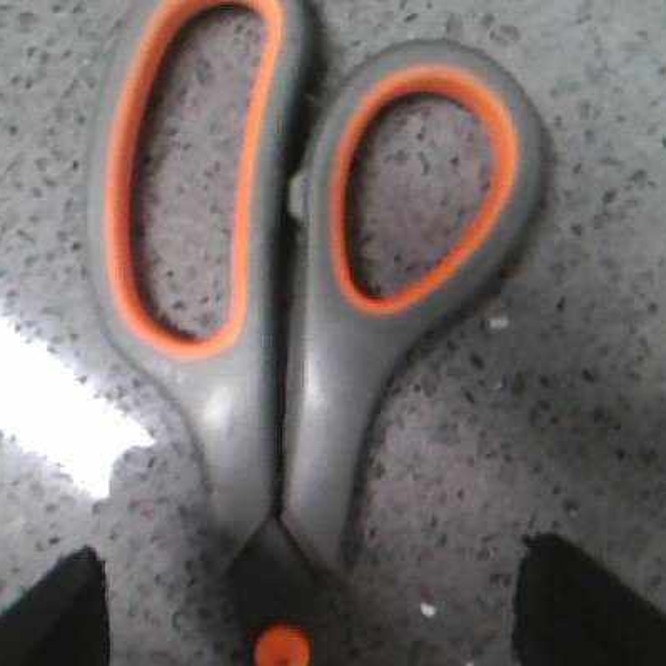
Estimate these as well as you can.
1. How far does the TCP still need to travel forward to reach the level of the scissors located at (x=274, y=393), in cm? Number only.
3.7
